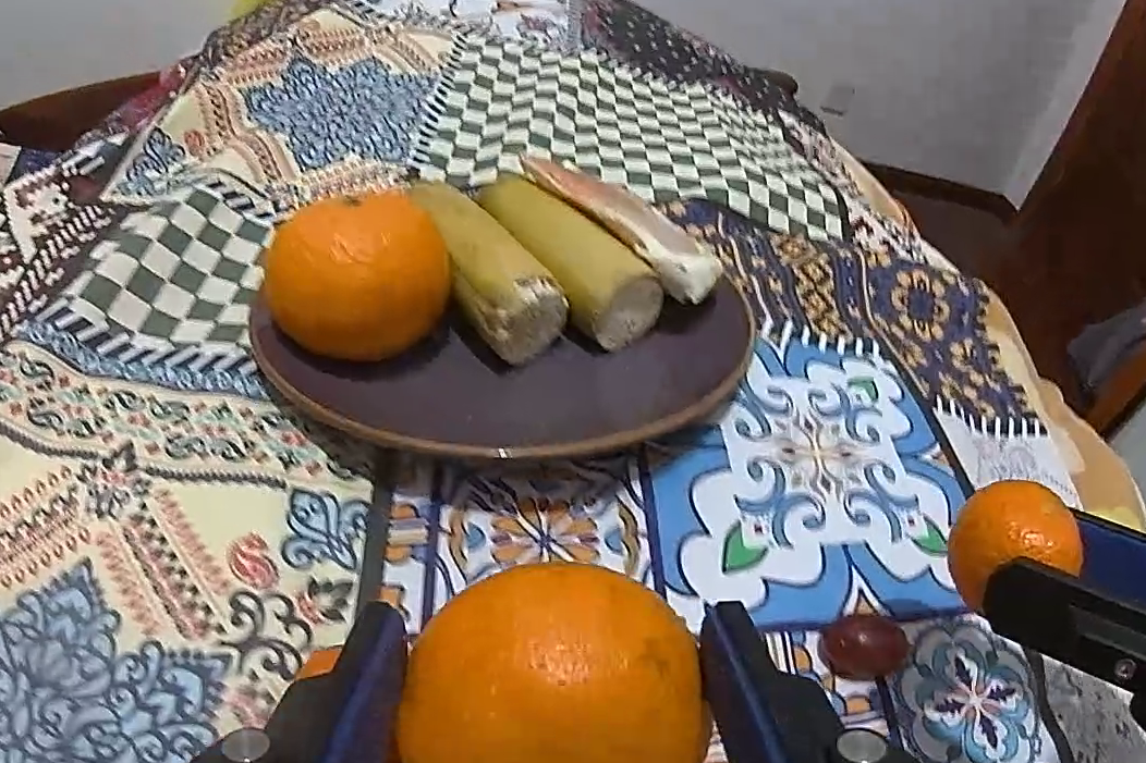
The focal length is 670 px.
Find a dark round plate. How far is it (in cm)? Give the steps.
Pixel: (449, 401)
Opposite edges: (272, 385), (747, 364)
Span in the image = sqrt((747 - 272)^2 + (385 - 364)^2) = 475 px
True span: about 15.8 cm
Depth = focal length * true span / span in the image = 670 * 15.8 / 475 = 22.3 cm
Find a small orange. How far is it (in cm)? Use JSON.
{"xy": [358, 273], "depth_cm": 20.1}
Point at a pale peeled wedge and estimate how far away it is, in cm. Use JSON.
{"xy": [685, 268], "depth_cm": 24.1}
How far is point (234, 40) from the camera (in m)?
0.452
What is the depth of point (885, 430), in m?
0.242
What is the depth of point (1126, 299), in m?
1.322
